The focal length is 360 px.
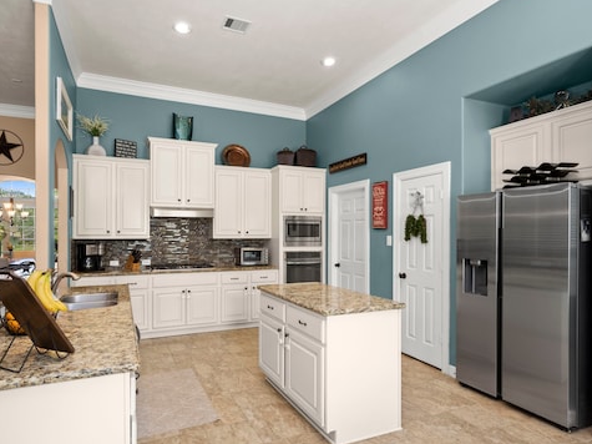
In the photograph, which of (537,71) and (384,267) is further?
(384,267)

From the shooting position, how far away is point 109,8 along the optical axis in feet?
10.7

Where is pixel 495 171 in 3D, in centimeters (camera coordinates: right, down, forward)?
(184, -46, 351)

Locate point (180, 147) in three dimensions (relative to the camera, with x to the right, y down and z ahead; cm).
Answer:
(-157, -99, 480)

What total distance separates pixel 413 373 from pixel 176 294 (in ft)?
9.54

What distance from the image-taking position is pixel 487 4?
323 cm

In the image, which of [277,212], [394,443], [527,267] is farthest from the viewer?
[277,212]

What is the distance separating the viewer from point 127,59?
13.8 feet

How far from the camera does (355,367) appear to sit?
7.56ft

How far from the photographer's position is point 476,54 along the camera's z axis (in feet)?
10.9

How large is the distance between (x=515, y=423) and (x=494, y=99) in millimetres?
2717

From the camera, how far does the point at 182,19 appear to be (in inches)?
137

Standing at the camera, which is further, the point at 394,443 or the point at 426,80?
the point at 426,80

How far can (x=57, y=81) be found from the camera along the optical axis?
309 cm

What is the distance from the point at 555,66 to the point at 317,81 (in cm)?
283

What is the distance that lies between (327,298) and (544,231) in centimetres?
159

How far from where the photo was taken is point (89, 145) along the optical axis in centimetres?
463

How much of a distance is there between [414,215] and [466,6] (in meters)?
1.92

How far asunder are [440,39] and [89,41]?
3608 millimetres

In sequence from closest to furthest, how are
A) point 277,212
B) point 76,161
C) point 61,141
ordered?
point 61,141 < point 76,161 < point 277,212

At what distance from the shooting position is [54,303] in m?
1.57

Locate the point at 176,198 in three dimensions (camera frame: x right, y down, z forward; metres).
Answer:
(-1.62, -0.31, 4.77)

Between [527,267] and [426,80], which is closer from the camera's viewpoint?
[527,267]
